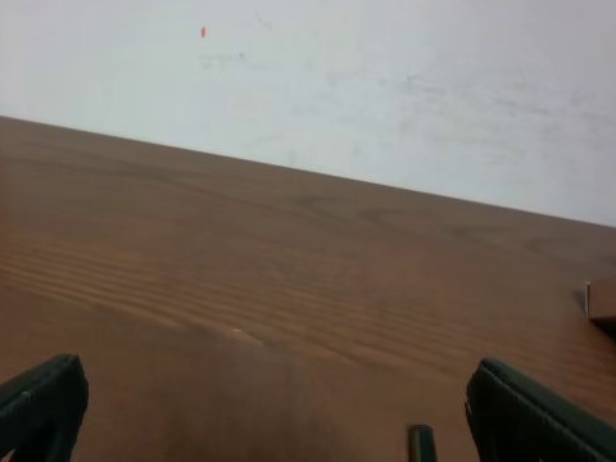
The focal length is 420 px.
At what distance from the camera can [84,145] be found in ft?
1.986

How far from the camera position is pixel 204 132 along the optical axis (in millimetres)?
633

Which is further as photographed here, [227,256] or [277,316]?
[227,256]

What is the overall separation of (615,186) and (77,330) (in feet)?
2.263

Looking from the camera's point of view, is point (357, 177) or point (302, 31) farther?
point (357, 177)

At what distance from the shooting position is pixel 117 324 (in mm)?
319

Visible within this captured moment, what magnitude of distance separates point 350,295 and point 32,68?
23.61 inches

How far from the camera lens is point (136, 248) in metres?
0.408

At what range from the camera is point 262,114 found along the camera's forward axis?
2.002 ft

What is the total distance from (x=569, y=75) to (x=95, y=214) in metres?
0.600

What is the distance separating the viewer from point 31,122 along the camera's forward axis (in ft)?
2.138

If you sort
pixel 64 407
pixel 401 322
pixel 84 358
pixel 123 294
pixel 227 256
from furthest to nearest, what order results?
pixel 227 256, pixel 401 322, pixel 123 294, pixel 84 358, pixel 64 407

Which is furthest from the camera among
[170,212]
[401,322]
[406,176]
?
[406,176]

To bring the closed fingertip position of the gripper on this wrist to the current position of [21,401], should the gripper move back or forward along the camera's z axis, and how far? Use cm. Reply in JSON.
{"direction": "back", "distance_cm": 2.6}

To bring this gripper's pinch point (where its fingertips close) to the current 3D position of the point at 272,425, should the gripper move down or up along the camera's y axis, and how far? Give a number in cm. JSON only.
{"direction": "down", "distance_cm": 9.3}

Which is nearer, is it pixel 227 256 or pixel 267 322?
pixel 267 322

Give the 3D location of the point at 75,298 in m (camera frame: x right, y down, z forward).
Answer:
(-0.197, 0.057, 0.335)

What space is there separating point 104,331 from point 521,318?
0.376 meters

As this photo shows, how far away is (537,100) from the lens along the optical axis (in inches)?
22.19

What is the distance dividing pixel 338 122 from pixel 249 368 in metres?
0.404

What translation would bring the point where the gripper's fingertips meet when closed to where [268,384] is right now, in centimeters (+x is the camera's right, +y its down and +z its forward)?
(-2.0, 7.6, 20.2)

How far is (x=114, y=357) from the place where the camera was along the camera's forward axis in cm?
29.2

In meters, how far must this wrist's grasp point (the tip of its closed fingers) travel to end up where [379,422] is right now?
0.221

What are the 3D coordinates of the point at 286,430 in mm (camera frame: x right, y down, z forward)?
(-14, 129, 268)

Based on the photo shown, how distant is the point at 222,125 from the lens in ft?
2.048

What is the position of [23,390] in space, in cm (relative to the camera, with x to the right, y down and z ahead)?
(-5.1, 2.9, 7.0)

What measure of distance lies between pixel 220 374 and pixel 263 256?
0.157 m
